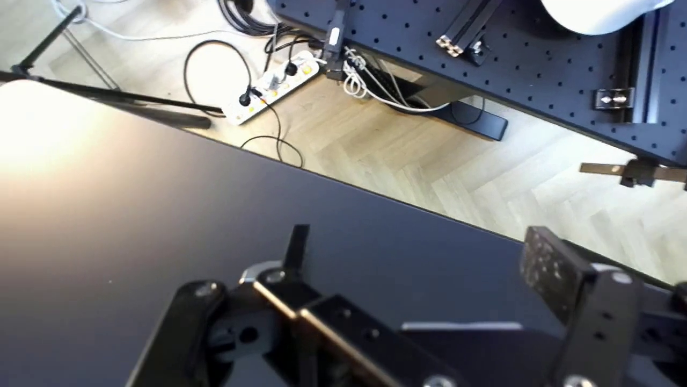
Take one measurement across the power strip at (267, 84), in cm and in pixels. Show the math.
Actual span ≈ 8.5 cm
Edges: (262, 76), (278, 100)
Span in pixels = √((278 − 262)² + (100 − 76)²) = 29 px
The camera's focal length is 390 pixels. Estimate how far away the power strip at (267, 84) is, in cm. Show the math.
Depth = focal length × actual span / span in pixels = 390 × 8.5 / 29 = 114.3 cm
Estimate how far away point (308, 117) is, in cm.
123.4
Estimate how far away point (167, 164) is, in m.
0.51
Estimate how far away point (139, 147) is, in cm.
50.4
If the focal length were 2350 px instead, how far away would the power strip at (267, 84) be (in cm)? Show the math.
Depth = focal length × actual span / span in pixels = 2350 × 8.5 / 29 = 688.8 cm
